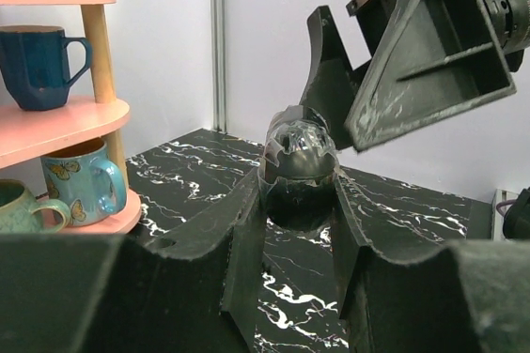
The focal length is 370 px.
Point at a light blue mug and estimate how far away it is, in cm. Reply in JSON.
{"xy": [80, 174], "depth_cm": 50.8}
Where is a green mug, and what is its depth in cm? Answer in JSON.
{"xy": [20, 207], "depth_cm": 44.7}
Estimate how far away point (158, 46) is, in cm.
83.1
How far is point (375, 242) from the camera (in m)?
0.08
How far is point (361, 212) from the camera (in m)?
0.10
